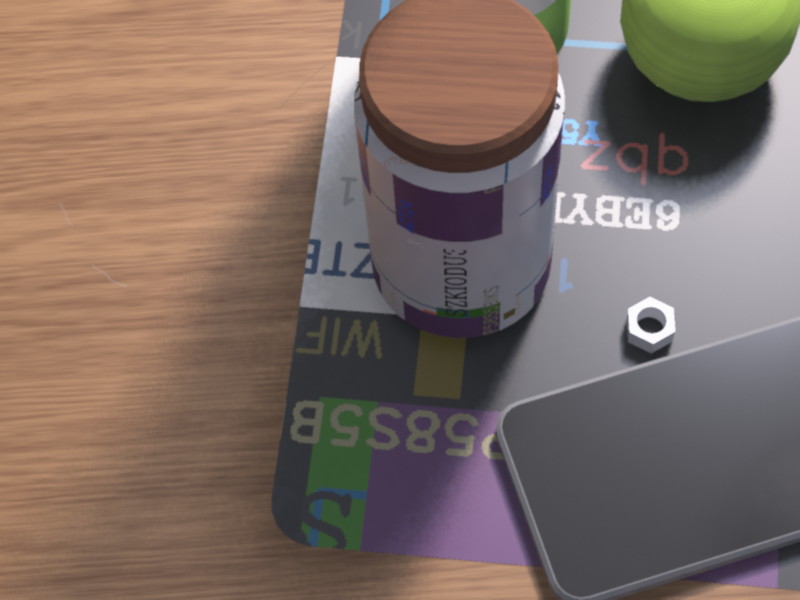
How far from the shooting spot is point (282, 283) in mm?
643

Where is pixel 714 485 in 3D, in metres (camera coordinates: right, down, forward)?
(0.107, 0.063, 0.592)

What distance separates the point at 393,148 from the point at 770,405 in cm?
17.3

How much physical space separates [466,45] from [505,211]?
2.13 inches

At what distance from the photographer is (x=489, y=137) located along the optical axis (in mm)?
515

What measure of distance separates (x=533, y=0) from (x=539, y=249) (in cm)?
10.2

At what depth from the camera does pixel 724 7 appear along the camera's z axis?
0.62 meters

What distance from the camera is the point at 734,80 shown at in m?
0.64

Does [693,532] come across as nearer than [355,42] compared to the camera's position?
Yes

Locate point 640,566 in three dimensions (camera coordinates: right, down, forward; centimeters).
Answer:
(8.0, 8.9, 58.0)

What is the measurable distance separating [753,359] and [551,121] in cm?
13.2

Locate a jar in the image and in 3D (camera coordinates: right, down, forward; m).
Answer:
(460, 161), at (0.018, -0.041, 0.519)

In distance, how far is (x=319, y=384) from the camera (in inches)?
24.54

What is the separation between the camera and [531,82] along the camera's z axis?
52.3 centimetres

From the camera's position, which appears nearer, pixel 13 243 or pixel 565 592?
pixel 565 592

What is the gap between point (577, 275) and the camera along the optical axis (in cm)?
63.9

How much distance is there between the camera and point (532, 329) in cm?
63.0

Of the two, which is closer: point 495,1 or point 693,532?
point 495,1
